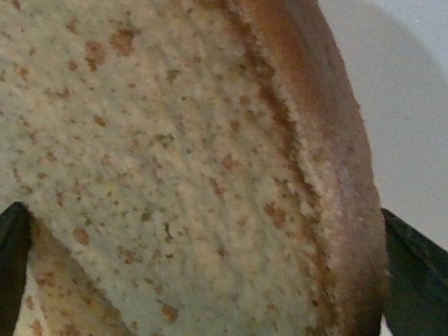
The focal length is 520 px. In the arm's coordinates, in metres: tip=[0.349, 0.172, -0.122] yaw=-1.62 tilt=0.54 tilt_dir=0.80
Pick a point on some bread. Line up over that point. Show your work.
Bread: at (129, 142)
Spot straight below the gripper: (197, 225)
Offset right in the picture ~ -0.004 m
Offset up in the picture ~ 0.021 m
Picture right, in the arm's axes = (cos(yaw), sin(yaw)) = (cos(-1.62), sin(-1.62)) = (-0.049, -0.999)
Picture up, in the arm's axes = (-sin(yaw), cos(yaw)) = (0.999, -0.049)
Move = offset right * picture right + offset up * picture up = -0.004 * (-0.049, -0.999) + 0.021 * (0.999, -0.049) = (0.021, 0.003) m
New position = tip + move = (0.349, 0.172) + (0.021, 0.003) = (0.370, 0.175) m
Distance to move = sqrt(0.021**2 + 0.003**2) = 0.021 m
Lined up before moving (within 0.02 m)? 0.021 >= 0.02, so no
